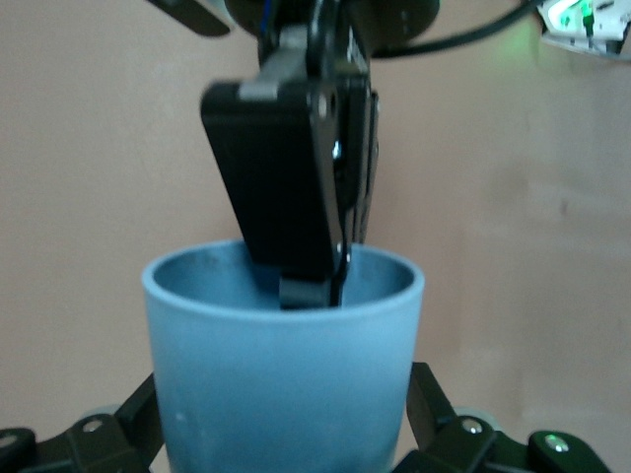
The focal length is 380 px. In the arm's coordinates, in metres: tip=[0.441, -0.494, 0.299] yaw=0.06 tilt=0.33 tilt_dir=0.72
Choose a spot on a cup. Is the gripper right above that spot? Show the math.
Cup: at (286, 374)
Spot straight below the gripper: (294, 385)
Gap right in the picture ≈ -0.018 m
Gap up in the picture ≈ 0.023 m
Picture right, in the arm's axes = (cos(yaw), sin(yaw)) = (cos(0.06), sin(0.06)) = (0.998, 0.060)
Picture up, in the arm's axes = (-sin(yaw), cos(yaw)) = (-0.060, 0.998)
Move = gap right · picture right + gap up · picture up = -0.018 · (0.998, 0.060) + 0.023 · (-0.060, 0.998) = (-0.019, 0.022) m
Target = tip + move = (0.441, -0.494) + (-0.019, 0.022) = (0.422, -0.472) m
Length of the move = √((-0.019)² + 0.022²) = 0.029 m
Lined up (within 0.02 m)? 0.029 ≥ 0.02, so no
